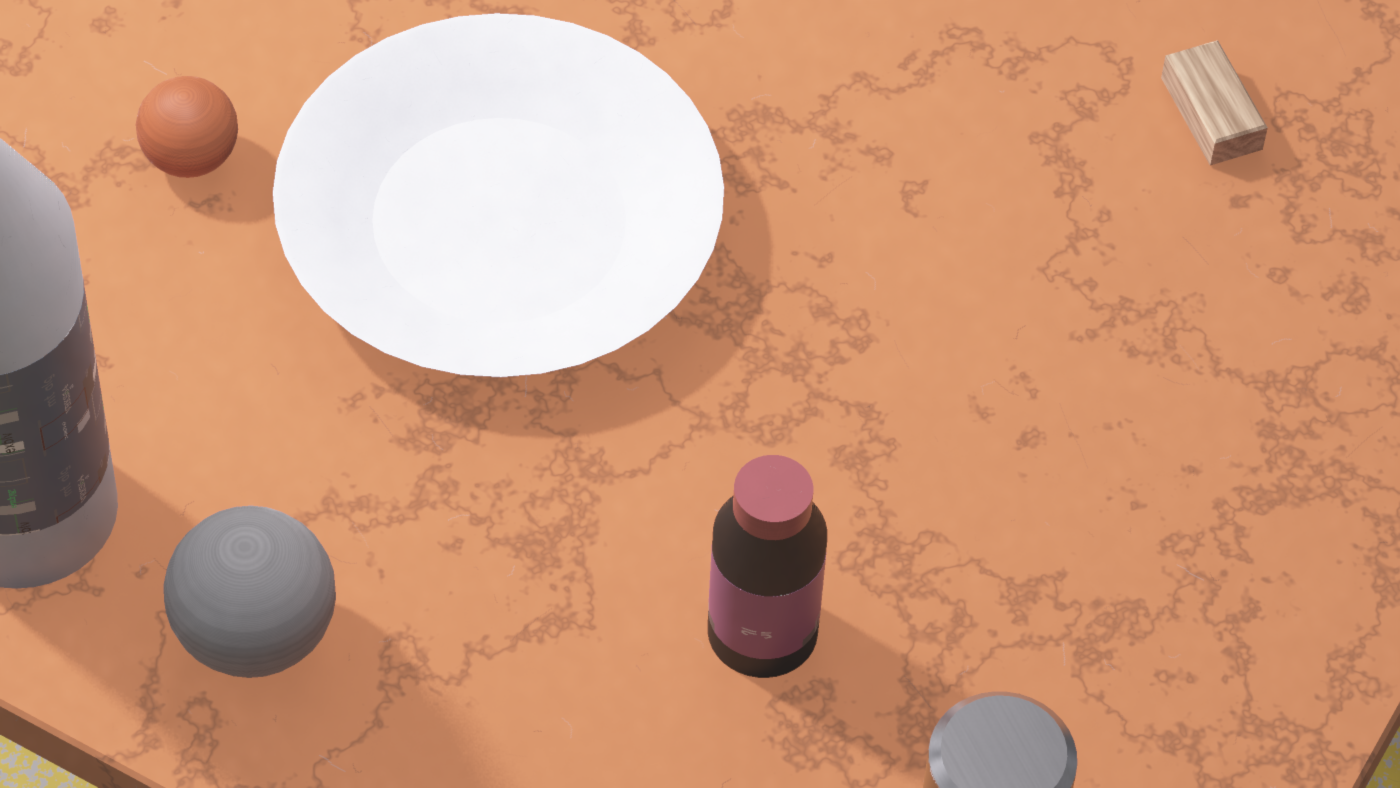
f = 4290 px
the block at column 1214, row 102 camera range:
1.83 meters
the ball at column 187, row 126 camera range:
1.78 meters
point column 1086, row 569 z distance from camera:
1.72 meters
